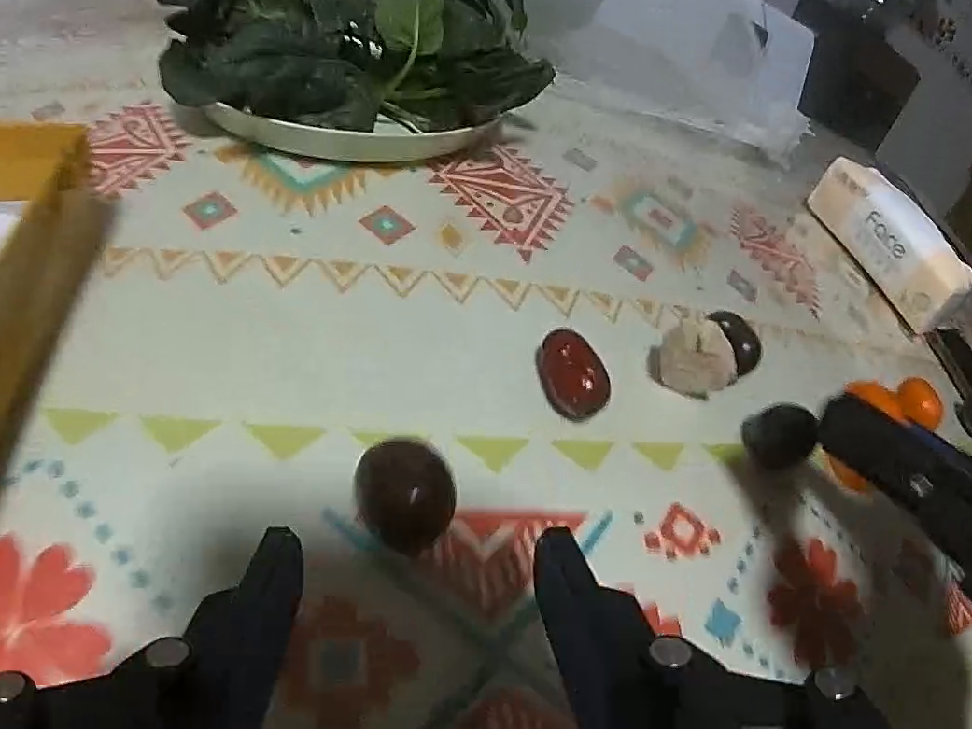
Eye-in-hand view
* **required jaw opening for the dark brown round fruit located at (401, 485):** 2.7 cm
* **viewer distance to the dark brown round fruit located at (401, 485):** 13.0 cm
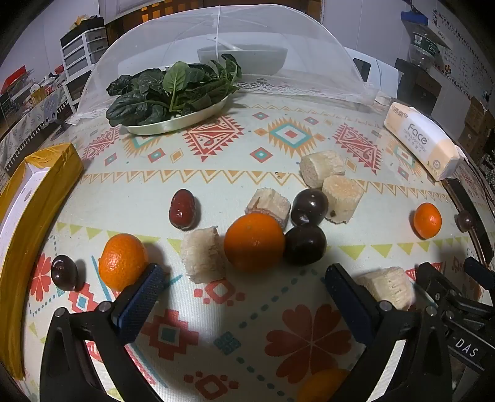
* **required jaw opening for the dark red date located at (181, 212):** 1.9 cm
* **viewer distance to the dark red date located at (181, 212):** 12.2 cm
